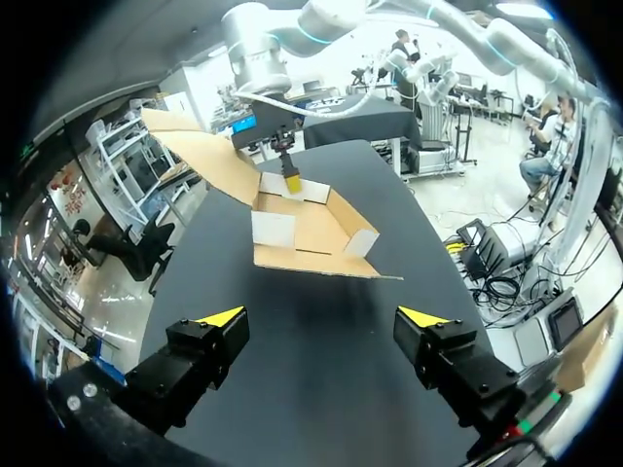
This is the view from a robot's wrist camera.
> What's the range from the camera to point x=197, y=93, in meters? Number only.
2.95
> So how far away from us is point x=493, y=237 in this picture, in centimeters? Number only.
80
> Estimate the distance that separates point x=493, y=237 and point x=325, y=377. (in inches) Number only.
43
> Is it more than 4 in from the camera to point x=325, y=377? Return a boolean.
true
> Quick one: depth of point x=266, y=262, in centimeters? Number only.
18
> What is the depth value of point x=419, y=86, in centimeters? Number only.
140
